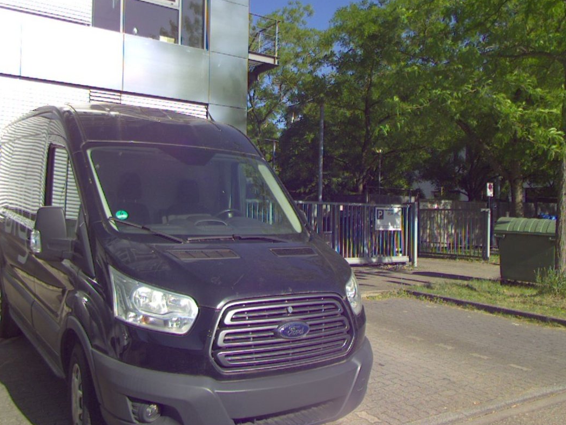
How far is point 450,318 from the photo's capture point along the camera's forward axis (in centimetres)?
802

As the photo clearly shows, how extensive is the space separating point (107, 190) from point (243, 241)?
6.19 feet

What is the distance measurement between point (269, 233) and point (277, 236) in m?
0.10

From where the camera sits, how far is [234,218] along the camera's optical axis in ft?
12.9

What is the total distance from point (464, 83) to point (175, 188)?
6197 millimetres

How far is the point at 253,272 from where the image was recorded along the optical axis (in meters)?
3.19

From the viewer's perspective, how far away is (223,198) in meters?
5.21

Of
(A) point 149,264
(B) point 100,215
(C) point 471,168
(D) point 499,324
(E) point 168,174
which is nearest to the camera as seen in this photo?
(A) point 149,264

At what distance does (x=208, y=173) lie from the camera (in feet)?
17.5

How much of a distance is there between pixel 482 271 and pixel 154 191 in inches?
406

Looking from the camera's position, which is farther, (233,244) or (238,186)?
(238,186)

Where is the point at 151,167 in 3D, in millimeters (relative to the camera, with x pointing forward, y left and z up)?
(4951, 1261, 406)

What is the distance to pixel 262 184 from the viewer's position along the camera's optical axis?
4.56 metres

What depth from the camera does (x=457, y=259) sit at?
16775mm

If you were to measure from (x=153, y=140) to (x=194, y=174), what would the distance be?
1.14 meters

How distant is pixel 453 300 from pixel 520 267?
2769 mm

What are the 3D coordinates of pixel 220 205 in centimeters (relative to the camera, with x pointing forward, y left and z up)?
(529, 64, 7)

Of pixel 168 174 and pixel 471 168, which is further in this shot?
pixel 471 168

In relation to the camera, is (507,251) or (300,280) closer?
(300,280)

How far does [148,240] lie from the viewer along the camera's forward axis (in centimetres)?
313

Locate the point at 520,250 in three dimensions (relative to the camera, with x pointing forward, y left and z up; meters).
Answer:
(11.39, -4.77, -0.73)

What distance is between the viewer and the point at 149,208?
495 centimetres

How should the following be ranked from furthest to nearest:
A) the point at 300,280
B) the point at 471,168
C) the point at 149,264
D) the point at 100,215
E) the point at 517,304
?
the point at 471,168 → the point at 517,304 → the point at 100,215 → the point at 300,280 → the point at 149,264
